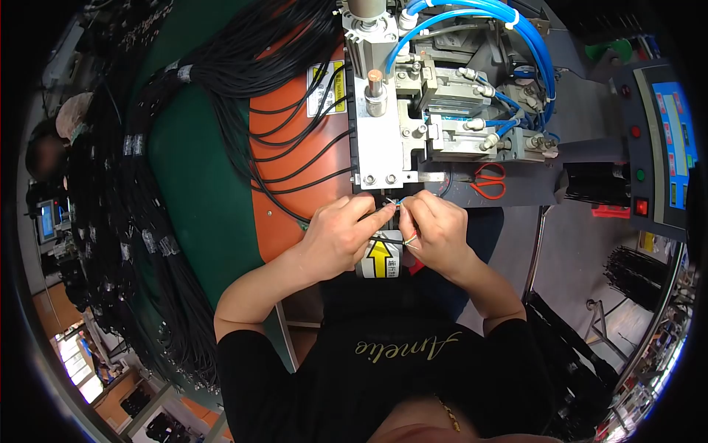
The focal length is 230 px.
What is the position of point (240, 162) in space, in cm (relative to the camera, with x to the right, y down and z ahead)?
(-17.7, -8.6, 30.3)

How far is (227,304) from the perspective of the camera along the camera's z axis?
0.274m

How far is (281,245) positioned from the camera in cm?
31.7

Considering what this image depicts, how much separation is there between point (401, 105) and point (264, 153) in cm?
19.5

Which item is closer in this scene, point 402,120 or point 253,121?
point 402,120

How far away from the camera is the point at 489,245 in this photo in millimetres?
547

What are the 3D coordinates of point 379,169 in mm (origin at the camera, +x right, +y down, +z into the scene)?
(20, -46, 209)

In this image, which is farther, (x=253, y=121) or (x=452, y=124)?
(x=253, y=121)

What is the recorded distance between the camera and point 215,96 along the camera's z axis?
0.283 metres

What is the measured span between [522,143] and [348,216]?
25.0cm

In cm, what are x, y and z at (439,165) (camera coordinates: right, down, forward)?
(15.3, -10.1, 39.9)

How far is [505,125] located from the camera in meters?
0.219

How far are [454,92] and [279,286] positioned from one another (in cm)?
31.9

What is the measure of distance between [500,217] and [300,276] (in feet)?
1.888

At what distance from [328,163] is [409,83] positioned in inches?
5.73

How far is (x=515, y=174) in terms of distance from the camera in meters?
0.377

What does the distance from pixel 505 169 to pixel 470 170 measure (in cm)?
8.0

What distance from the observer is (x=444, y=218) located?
24.1 cm

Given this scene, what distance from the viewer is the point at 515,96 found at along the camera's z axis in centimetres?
22.0

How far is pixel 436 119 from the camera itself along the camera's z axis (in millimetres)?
220
